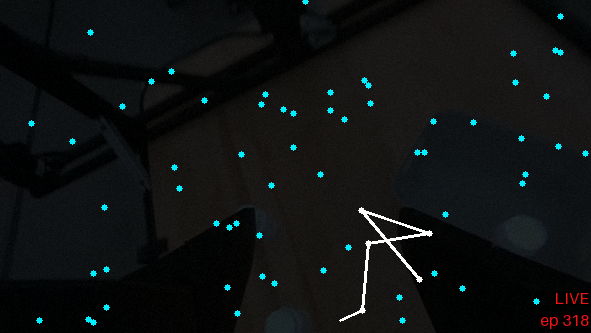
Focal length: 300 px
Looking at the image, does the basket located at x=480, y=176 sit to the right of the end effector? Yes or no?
yes
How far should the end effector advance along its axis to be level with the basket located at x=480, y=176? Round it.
About 11 inches, forward only.
